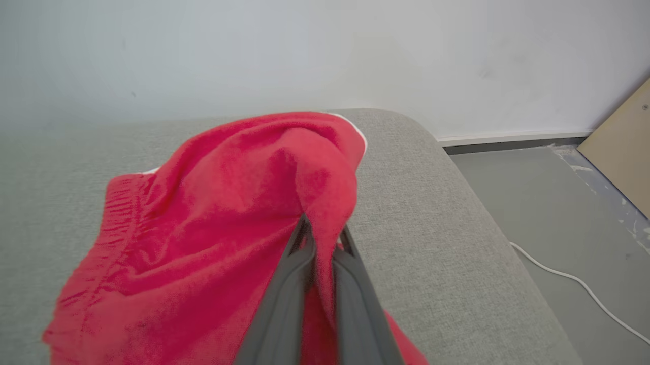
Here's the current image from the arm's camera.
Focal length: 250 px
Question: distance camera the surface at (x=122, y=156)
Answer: The distance between the lens and the surface at (x=122, y=156) is 9.9 inches.

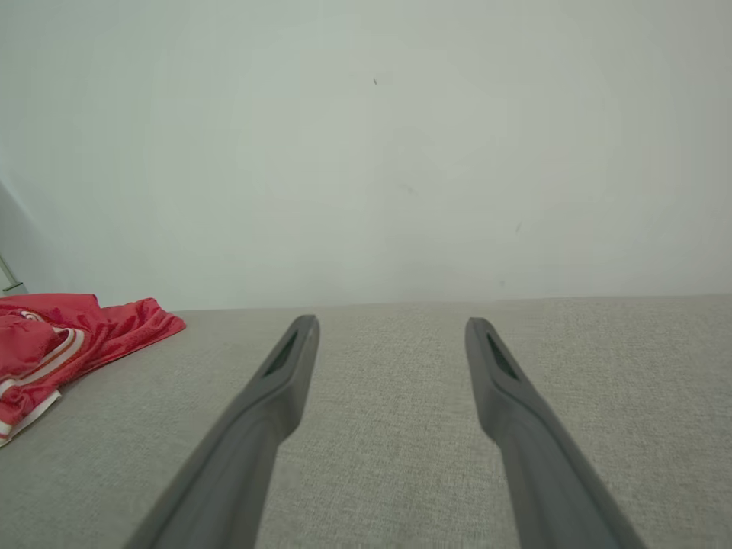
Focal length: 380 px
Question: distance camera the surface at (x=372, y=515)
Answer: The distance between the lens and the surface at (x=372, y=515) is 7.0 inches.

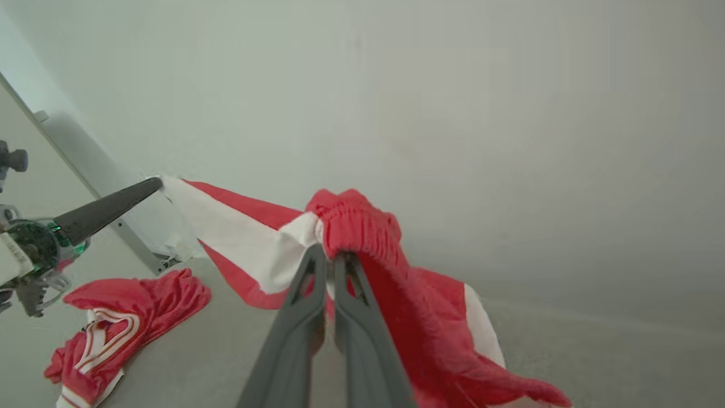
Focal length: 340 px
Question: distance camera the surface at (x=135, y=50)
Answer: The distance between the lens and the surface at (x=135, y=50) is 27.5 inches.

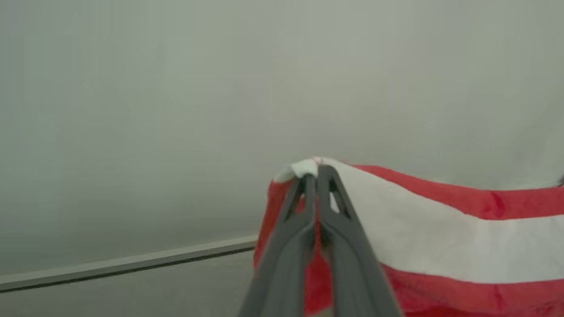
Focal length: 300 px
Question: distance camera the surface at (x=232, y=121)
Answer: The distance between the lens and the surface at (x=232, y=121) is 17.9 inches.

